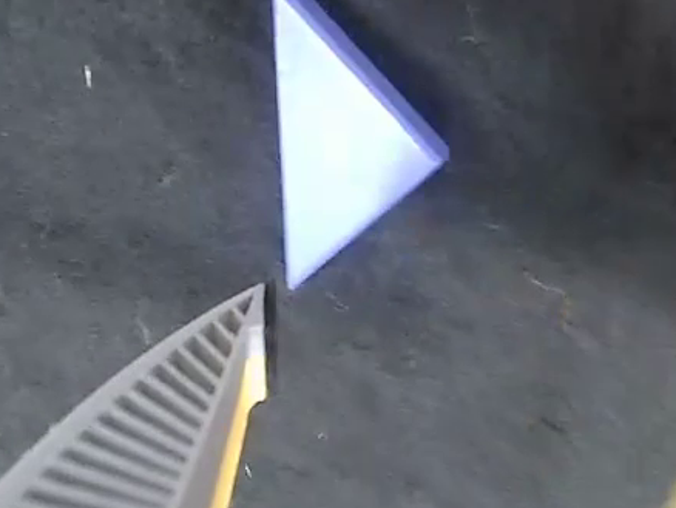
(1) Which object, the spot at (x=20, y=399) or the spot at (x=434, y=45), has more distance to the camera? Use a full sentence.
Solution: Of the spot at (x=20, y=399) and the spot at (x=434, y=45), the more distant from the viewpoint is the spot at (x=20, y=399).
(2) Which object, the spot at (x=278, y=388) or the spot at (x=301, y=133), has more distance to the camera? Use a full sentence.
Solution: Of the spot at (x=278, y=388) and the spot at (x=301, y=133), the more distant from the viewpoint is the spot at (x=278, y=388).
(3) Is the spot at (x=161, y=227) more than 0.38 meters from where the picture was taken? Reply YES or NO.
Solution: NO
(4) is the camera less than 0.09 meters away from the spot at (x=346, y=332)
Reply YES or NO.
Solution: NO
(5) Camera-to-spot at (x=8, y=325) range (metres)? Use a full sentence.
Solution: The distance between the lens and the spot at (x=8, y=325) is 0.194 meters.
